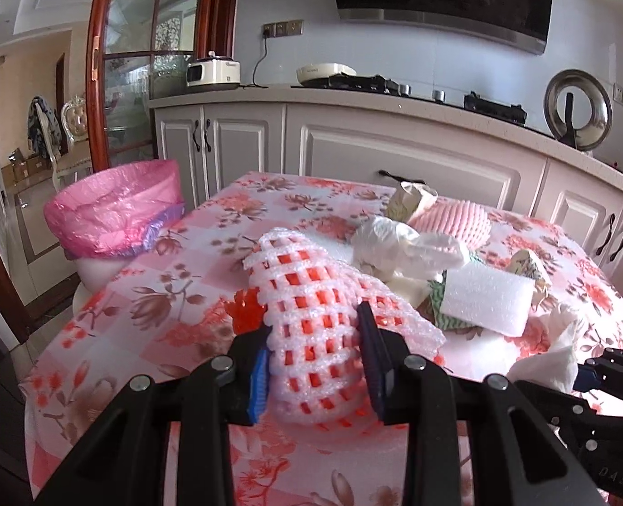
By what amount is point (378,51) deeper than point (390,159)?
308 millimetres

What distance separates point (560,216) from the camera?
504 millimetres

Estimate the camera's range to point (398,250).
248 millimetres

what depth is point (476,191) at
605 millimetres

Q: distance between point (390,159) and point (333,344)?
680 millimetres

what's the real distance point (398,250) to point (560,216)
622 millimetres

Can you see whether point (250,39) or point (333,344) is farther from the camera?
point (250,39)

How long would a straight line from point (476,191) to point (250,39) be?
1443 millimetres

